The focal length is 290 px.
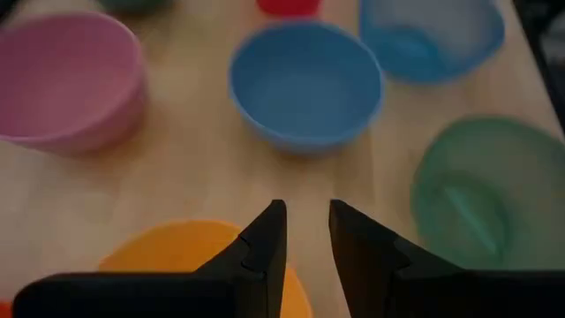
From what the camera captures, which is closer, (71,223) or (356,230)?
(356,230)

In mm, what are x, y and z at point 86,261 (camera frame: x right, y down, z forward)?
(-178, 90, 254)

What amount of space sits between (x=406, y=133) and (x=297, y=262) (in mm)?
191

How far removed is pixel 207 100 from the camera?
1.080 feet

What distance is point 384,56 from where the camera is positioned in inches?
14.25

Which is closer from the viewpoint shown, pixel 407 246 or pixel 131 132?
pixel 407 246

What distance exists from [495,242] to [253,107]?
11.18 inches

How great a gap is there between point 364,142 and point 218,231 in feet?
0.62

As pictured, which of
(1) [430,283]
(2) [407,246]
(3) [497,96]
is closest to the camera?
(1) [430,283]

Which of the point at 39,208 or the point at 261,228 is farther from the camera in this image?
the point at 39,208

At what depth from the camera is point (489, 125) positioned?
28.7 cm

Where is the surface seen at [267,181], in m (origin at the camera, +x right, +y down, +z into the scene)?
(-0.017, 0.020, 0.295)

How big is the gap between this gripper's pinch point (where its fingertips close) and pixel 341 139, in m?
0.14

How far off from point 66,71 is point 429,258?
1.241 ft

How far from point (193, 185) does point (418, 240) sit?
23.2 cm

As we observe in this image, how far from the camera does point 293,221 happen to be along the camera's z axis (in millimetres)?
281

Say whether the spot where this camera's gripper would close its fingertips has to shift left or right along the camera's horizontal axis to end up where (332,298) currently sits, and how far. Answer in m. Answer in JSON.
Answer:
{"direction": "right", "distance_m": 0.033}

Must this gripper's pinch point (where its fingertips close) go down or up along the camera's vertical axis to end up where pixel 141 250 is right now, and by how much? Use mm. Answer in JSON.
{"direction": "down", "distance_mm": 48}

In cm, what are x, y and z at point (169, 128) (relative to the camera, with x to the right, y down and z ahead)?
(-12.6, -3.7, 31.1)

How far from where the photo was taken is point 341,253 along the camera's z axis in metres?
0.09

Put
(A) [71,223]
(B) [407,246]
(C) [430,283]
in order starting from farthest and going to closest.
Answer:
(A) [71,223]
(B) [407,246]
(C) [430,283]

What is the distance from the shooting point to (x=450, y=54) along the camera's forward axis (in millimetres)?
371

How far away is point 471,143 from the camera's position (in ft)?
0.99

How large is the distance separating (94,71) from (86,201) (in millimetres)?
142

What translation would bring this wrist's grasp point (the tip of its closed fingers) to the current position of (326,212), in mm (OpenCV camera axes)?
(32, 32, 177)

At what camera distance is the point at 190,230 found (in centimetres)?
22.1

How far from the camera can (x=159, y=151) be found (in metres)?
0.30
